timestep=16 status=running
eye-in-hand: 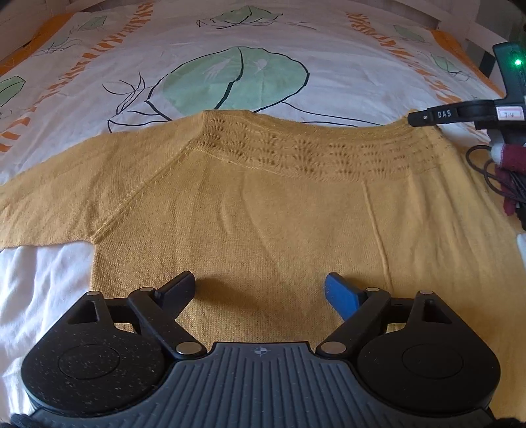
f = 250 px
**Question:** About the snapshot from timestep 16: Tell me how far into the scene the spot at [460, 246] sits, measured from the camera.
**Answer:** 0.153 metres

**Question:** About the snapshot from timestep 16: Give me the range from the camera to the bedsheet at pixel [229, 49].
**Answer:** 0.393 metres

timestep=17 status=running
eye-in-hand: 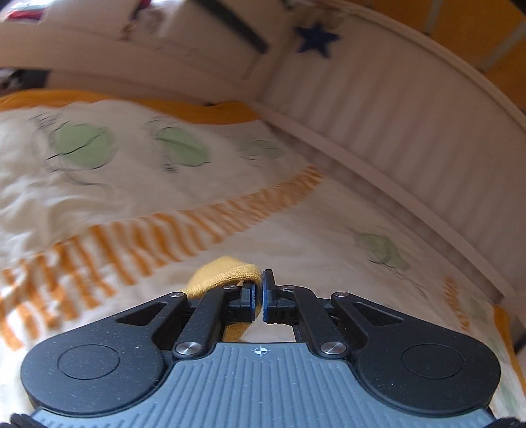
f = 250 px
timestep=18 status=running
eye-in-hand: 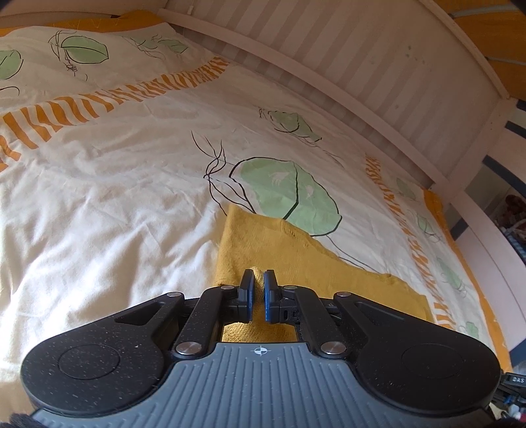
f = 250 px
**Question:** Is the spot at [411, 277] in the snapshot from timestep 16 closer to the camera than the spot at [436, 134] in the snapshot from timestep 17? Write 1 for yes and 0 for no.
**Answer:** 1

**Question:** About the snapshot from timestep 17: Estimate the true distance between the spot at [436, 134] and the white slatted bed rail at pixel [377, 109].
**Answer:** 0.319 metres

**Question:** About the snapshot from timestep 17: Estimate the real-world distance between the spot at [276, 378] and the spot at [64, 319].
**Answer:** 0.232 metres

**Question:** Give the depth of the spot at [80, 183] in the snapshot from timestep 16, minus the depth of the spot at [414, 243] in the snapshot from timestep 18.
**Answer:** -0.443 metres

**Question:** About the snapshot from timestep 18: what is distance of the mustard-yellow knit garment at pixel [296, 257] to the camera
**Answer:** 0.322 metres

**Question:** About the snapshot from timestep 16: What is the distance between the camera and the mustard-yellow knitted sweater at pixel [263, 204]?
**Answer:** 0.175 metres

